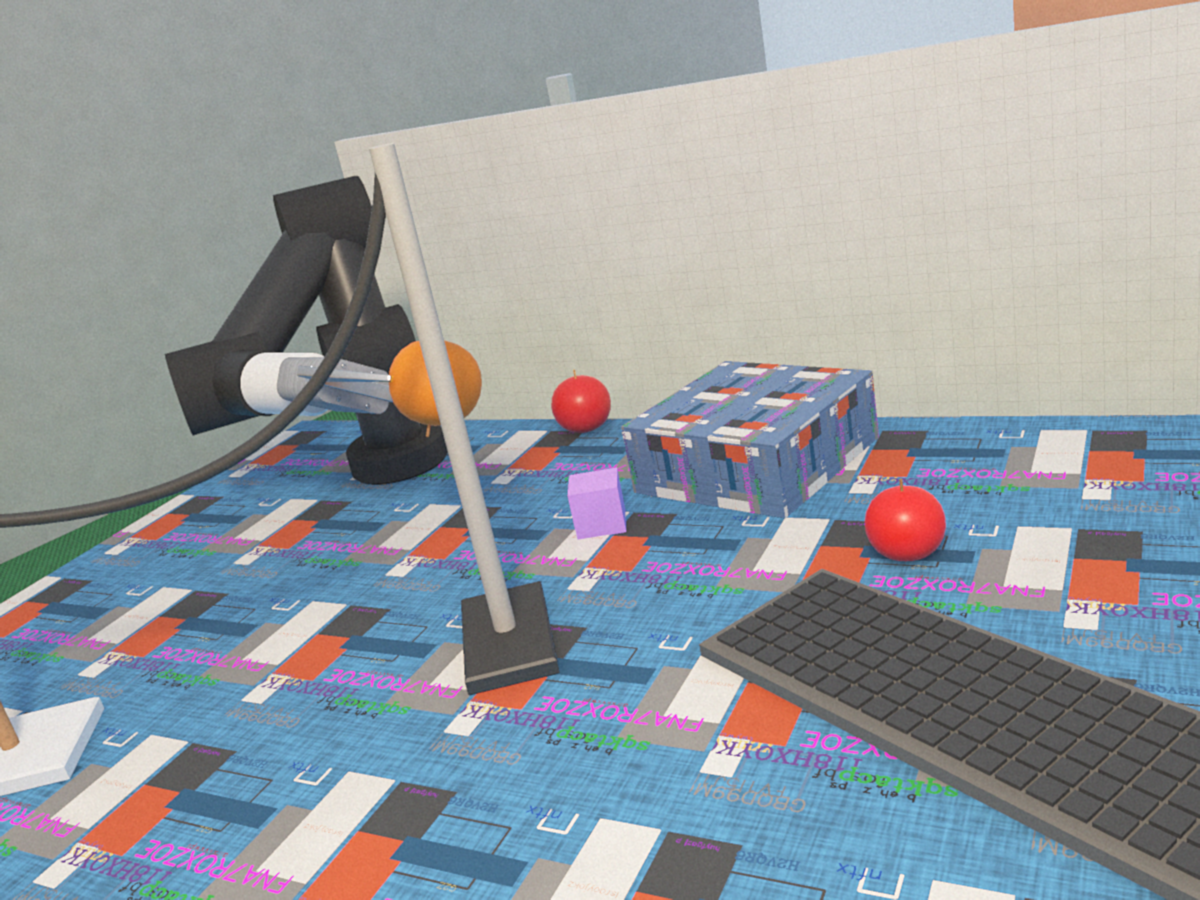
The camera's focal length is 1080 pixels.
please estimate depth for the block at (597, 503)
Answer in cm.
about 98.7 centimetres
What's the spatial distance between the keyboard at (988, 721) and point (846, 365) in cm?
about 79.0 centimetres
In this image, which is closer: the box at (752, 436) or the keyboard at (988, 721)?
the keyboard
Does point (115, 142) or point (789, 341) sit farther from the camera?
point (115, 142)
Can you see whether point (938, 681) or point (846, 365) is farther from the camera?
point (846, 365)
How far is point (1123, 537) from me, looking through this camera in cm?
about 83.0 centimetres
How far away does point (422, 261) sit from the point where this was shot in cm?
about 74.0 centimetres
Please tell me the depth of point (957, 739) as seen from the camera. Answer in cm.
about 63.1 centimetres
